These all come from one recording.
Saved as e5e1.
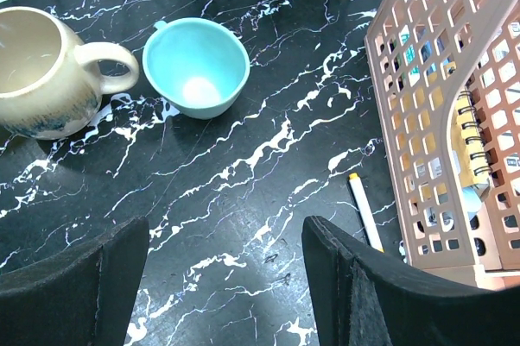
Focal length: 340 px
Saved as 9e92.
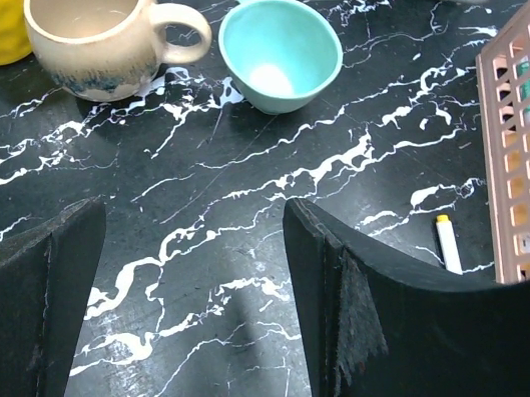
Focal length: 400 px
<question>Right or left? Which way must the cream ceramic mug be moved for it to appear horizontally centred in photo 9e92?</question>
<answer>Right.</answer>
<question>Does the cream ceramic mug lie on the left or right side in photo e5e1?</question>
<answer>Left.</answer>
